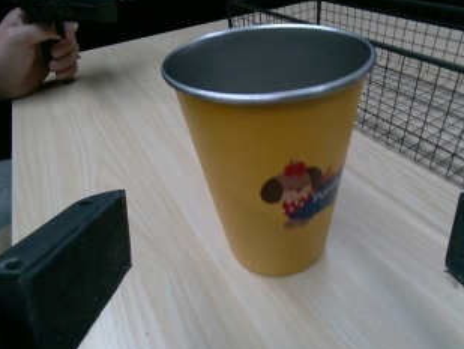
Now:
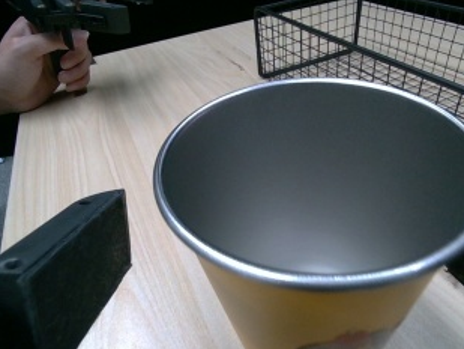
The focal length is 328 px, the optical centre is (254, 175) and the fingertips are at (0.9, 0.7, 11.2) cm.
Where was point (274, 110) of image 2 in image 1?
[241, 46]
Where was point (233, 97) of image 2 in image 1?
[212, 37]
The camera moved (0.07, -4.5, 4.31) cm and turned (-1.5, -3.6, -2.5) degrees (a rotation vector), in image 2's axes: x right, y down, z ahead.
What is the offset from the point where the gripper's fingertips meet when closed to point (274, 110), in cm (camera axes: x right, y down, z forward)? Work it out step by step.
Match in image 1: (241, 46)
Lens distortion: small
With the camera's turn undone = (241, 46) rotated by (1.5, 3.6, 2.5) degrees = (267, 36)
Disparity in y = 36 - 110 = -74 px
Pixels from centre = 36 - 175 = -139 px
Depth = (focal length × move down - pixels from centre × move ahead) / disparity = (328 × (-4.5) - (-139) × 4.31) / (-74) = (-1476 - (-599.09)) / (-74) = -876.91 / (-74) = 11.9 cm
Right of the camera = (x - centre x) × depth / focal length = (274 - 254) × 11.9 / 328 = 0.7 cm
Down from the camera = (y - centre y) × depth / focal length = (110 - 175) × 11.9 / 328 = -2.4 cm
From the fingertips = (right, down, depth) - fingertips = (0.7, -2.4, 11.9) - (0.9, 0.7, 11.2) = (-0.2, -3.1, 0.7) cm
Between the fingers? no
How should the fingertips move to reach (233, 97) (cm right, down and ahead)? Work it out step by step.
Match in image 1: (212, 37)
Lens distortion: small
With the camera's turn undone = (212, 37) rotated by (1.5, 3.6, 2.5) degrees = (239, 26)
Disparity in y = 26 - 97 = -71 px
Pixels from centre = 26 - 175 = -149 px
Depth = (focal length × move down - pixels from centre × move ahead) / disparity = (328 × (-4.5) - (-149) × 4.31) / (-71) = (-1476 - (-642.19)) / (-71) = -833.81 / (-71) = 11.7 cm
Right of the camera = (x - centre x) × depth / focal length = (233 - 254) × 11.7 / 328 = -0.7 cm
Down from the camera = (y - centre y) × depth / focal length = (97 - 175) × 11.7 / 328 = -2.8 cm
From the fingertips = (right, down, depth) - fingertips = (-0.7, -2.8, 11.7) - (0.9, 0.7, 11.2) = (-1.6, -3.5, 0.5) cm
Between the fingers? no
